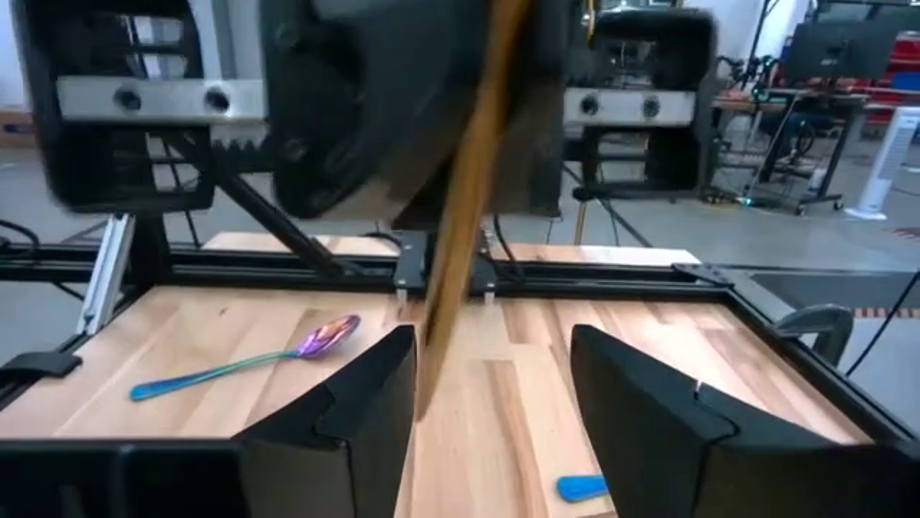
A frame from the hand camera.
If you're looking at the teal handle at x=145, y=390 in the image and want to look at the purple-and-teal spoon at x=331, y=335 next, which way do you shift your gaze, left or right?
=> right
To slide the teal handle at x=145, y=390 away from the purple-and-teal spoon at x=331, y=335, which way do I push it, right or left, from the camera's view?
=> left
